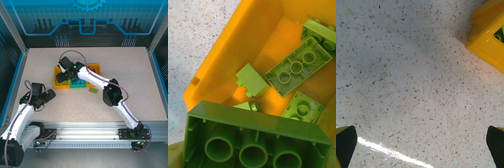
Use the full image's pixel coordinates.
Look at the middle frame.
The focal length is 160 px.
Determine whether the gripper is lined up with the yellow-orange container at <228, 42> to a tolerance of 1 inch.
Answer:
No.
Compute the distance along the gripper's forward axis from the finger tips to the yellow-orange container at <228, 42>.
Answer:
2.6 inches.
